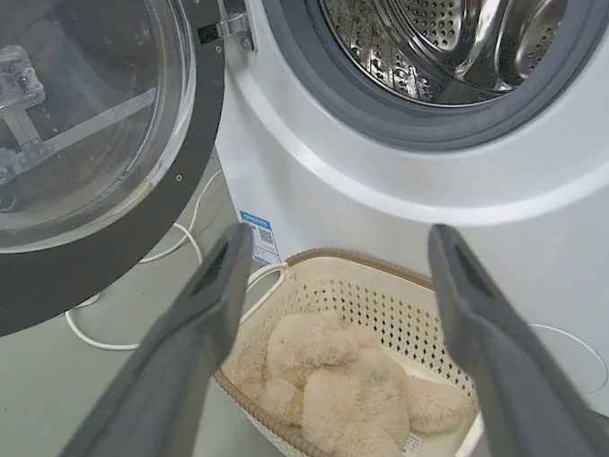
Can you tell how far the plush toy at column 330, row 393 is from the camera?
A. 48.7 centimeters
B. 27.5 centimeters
A.

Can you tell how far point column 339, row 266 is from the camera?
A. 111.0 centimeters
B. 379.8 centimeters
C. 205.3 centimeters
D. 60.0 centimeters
D.

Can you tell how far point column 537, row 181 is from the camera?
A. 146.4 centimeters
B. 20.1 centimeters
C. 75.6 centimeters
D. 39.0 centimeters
D.

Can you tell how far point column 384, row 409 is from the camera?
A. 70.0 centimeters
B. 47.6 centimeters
B.

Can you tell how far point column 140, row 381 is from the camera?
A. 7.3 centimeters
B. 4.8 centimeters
A.

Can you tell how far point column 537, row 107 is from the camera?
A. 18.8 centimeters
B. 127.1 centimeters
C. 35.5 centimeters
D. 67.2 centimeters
C.

